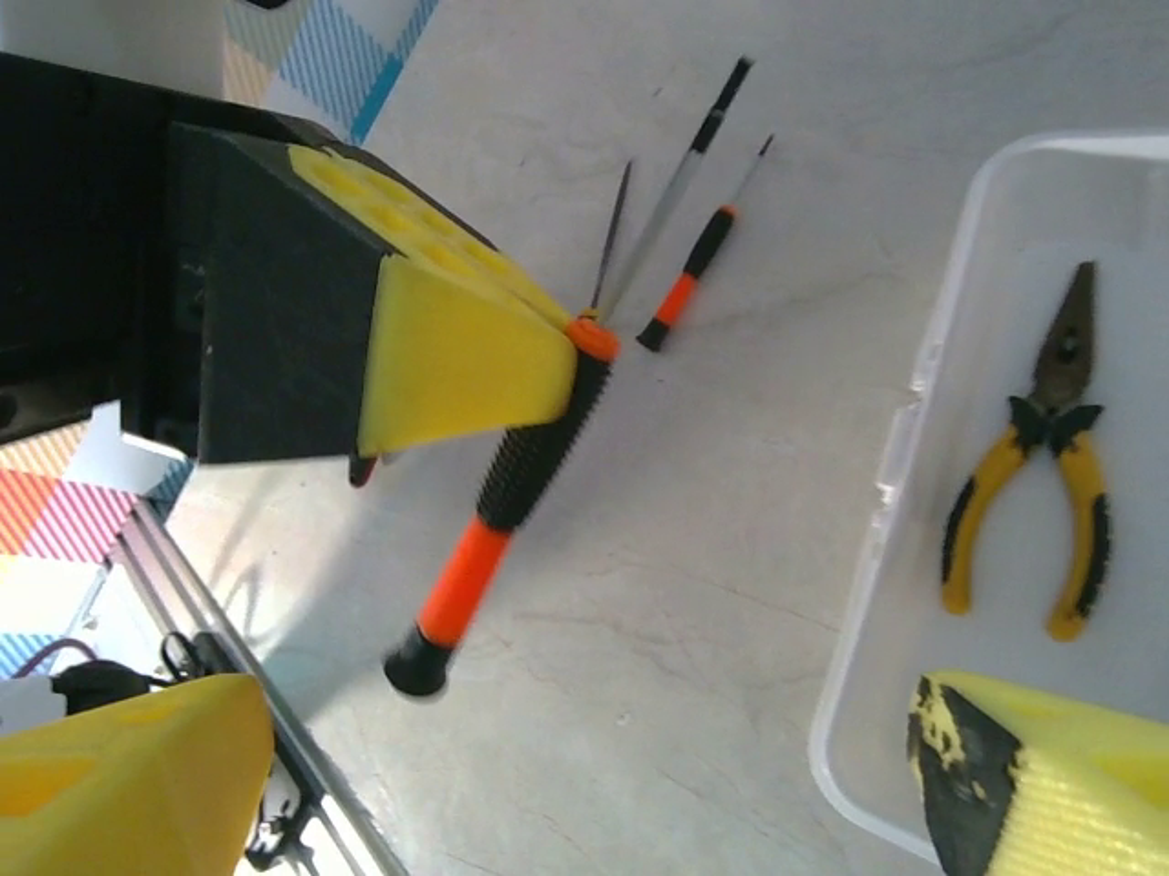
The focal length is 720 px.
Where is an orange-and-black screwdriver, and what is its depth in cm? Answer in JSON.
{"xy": [713, 238], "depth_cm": 42.0}
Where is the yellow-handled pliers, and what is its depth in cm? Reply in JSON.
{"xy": [1049, 418], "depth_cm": 29.8}
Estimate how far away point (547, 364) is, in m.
0.130
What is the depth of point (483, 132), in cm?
58.3
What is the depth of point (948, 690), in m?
0.082
